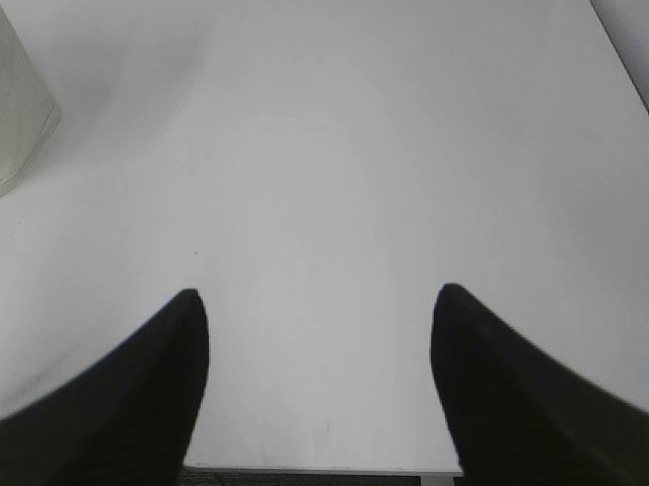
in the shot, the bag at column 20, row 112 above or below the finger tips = above
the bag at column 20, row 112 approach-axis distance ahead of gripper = 284 mm
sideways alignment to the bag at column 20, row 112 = 221 mm to the left
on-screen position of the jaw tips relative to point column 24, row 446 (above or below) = above
